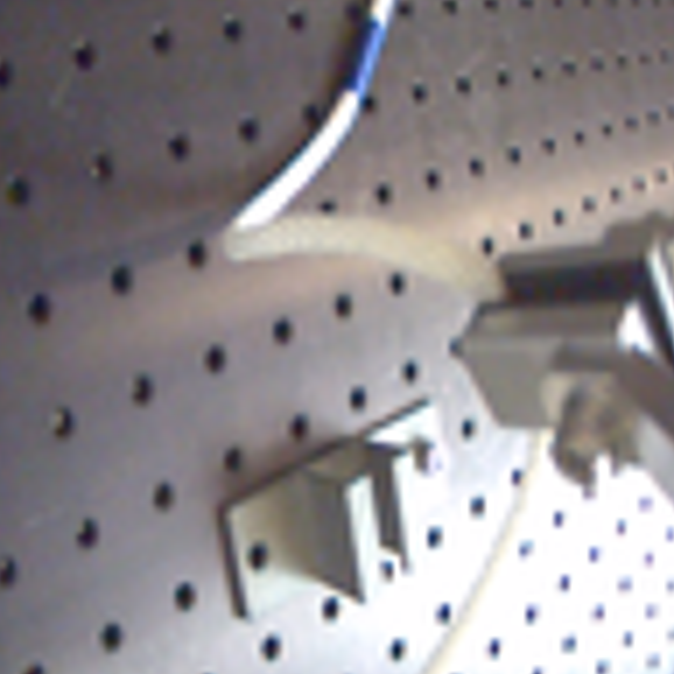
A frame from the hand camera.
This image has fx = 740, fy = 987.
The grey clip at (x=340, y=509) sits 218 millimeters from the camera.
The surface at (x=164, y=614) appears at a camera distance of 209 millimeters.
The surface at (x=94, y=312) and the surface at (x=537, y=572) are 208 millimeters apart.
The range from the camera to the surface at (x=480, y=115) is 284 millimeters.
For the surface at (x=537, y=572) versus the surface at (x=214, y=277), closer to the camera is the surface at (x=214, y=277).
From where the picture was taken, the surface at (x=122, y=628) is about 201 millimeters away.
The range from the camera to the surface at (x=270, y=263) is 229 millimeters.
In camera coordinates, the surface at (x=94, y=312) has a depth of 196 millimeters.
